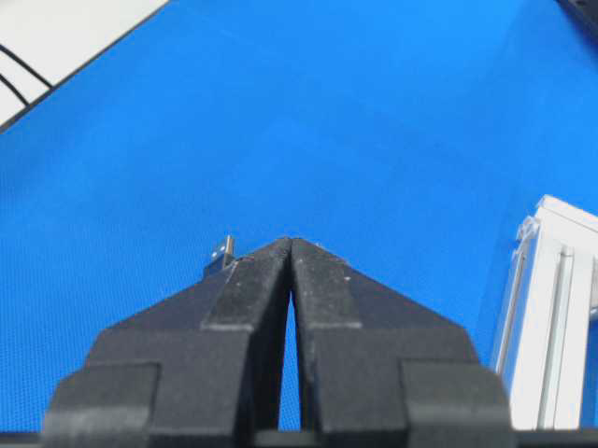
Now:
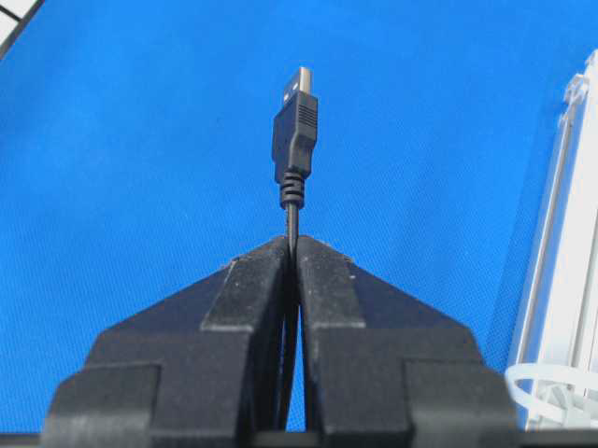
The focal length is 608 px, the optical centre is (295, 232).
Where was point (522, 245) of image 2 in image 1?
[477, 356]
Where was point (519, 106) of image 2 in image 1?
[477, 237]
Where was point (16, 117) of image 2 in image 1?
[12, 182]
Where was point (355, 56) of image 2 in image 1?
[334, 177]
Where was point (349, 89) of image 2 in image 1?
[327, 202]
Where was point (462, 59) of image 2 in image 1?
[428, 192]
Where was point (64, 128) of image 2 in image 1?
[57, 197]
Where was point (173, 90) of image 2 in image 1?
[165, 180]
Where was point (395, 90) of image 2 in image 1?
[368, 208]
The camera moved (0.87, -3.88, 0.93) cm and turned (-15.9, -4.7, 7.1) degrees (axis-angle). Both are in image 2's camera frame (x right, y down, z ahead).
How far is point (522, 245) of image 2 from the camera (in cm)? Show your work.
In image 1: (477, 356)
Lens distortion: small
Without the rotation = (477, 356) rotated by (15.9, 4.7, -7.1) degrees = (534, 160)
Shift in y = 160 - 245 = -85 px
Pixels from centre = 160 - 232 = -72 px
Depth = (focal length · move down - pixels from centre · move ahead) / shift = (608 · (-3.88) - (-72) · 0.93) / (-85) = (-2359.04 - (-66.96)) / (-85) = -2292.08 / (-85) = 27.0 cm
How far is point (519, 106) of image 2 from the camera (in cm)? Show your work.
In image 1: (477, 237)
Lens distortion: small
Without the rotation = (477, 237) rotated by (15.9, 4.7, -7.1) degrees = (531, 34)
Shift in y = 34 - 106 = -72 px
Pixels from centre = 34 - 232 = -198 px
Depth = (focal length · move down - pixels from centre · move ahead) / shift = (608 · (-3.88) - (-198) · 0.93) / (-72) = (-2359.04 - (-184.14)) / (-72) = -2174.9 / (-72) = 30.2 cm
